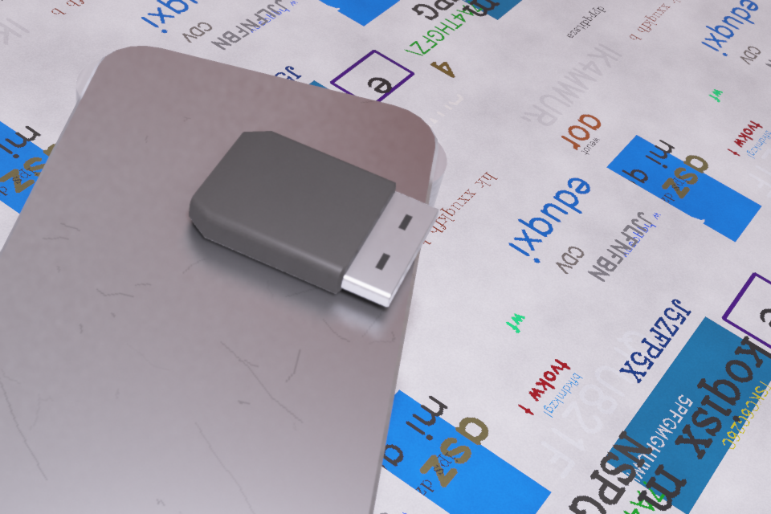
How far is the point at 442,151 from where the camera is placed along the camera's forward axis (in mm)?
339

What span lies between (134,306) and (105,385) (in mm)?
23

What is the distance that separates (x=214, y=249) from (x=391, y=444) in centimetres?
19.4

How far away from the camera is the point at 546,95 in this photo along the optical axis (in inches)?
25.13

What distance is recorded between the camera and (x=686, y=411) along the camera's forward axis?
513 millimetres

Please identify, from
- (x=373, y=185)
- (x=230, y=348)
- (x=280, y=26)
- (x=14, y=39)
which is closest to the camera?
(x=230, y=348)

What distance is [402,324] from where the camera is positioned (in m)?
0.29

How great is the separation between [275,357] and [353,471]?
0.03 meters

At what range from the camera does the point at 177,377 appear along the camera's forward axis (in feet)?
0.89

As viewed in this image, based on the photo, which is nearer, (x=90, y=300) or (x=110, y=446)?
(x=110, y=446)

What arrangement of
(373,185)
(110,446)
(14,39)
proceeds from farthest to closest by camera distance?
(14,39) → (373,185) → (110,446)

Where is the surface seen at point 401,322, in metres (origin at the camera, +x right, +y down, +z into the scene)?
(0.004, 0.015, 0.294)

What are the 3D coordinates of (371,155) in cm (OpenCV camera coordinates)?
(-0.4, -2.6, 33.1)

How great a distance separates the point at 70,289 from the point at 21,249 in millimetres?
16

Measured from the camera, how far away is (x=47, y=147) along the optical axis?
21.50 inches

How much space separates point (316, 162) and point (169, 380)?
0.233ft

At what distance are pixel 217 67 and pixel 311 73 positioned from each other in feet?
0.90

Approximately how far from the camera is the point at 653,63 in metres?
0.68

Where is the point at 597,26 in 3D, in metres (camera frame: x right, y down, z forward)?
(0.115, -0.124, 0.689)

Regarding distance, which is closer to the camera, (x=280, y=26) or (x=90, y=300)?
(x=90, y=300)

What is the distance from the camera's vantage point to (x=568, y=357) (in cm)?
52.0

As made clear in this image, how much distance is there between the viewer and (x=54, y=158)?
30.8 cm
